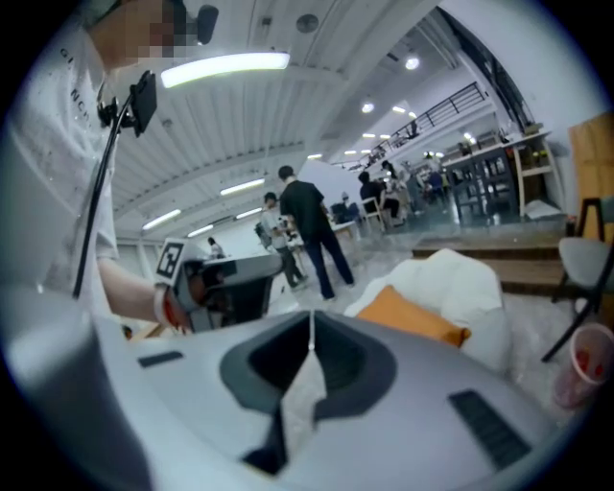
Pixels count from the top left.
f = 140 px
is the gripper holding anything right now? it looks like there's a thin, pale, floppy piece of material between its jaws.
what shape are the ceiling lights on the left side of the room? they're long and narrow, like strips.
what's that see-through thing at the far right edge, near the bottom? a pinkish bin or basket
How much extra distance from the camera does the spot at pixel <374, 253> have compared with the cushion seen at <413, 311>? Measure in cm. 207
